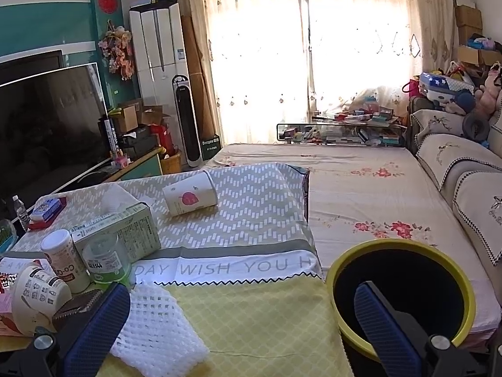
| the white paper cup near (191, 194) to the small white bottle near (18, 206) straight line (millimeters) | 1347 |
| longest side of the white paper cup near (191, 194) (millimeters) | 83 |
| the white paper cup near (191, 194) aperture needed (millimeters) | 56 |
| deeper of the white paper cup near (191, 194) and the small white bottle near (18, 206) | small white bottle |
